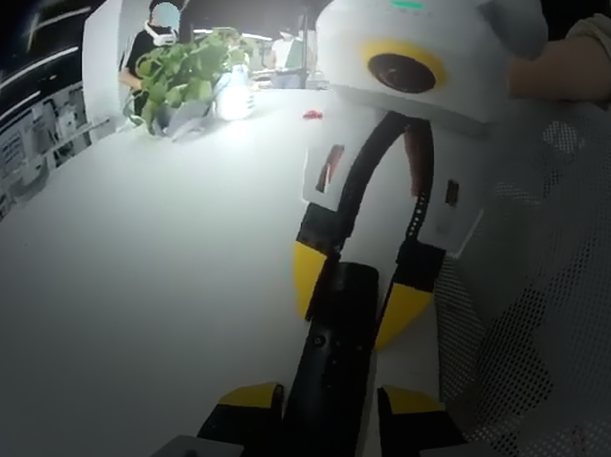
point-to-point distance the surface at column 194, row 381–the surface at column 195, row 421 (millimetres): 25
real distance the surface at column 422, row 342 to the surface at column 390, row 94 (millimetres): 144
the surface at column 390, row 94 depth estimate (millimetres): 86
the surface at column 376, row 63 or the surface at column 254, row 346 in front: surface at column 376, row 63
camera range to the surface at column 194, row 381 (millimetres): 115
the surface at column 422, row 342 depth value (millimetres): 137
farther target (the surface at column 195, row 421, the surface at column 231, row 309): surface at column 231, row 309
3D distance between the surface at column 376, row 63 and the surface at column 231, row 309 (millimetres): 159
